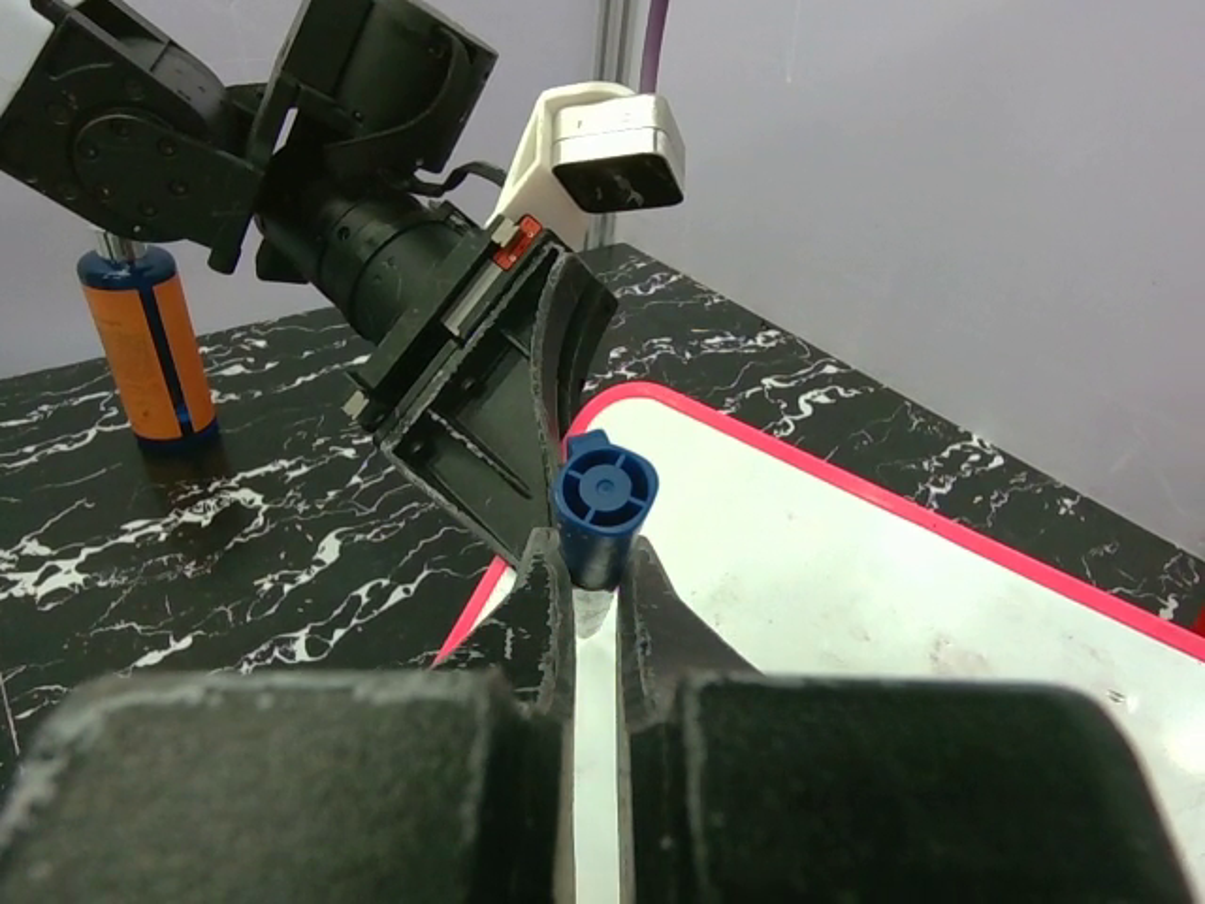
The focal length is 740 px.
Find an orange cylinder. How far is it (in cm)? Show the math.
Position in the image: (149, 347)
Edge pixels: (124, 259), (178, 447)
Size in pixels = √((178 − 124)² + (447 − 259)²) = 196 px
Physical size ≈ 13.7 cm
Depth = focal length × physical size ÷ size in pixels = 740 × 13.7 ÷ 196 = 51.7 cm
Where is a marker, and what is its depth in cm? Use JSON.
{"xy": [607, 496], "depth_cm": 8.7}
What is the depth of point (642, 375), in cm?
68.8
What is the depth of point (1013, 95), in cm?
55.3
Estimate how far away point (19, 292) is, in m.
0.595
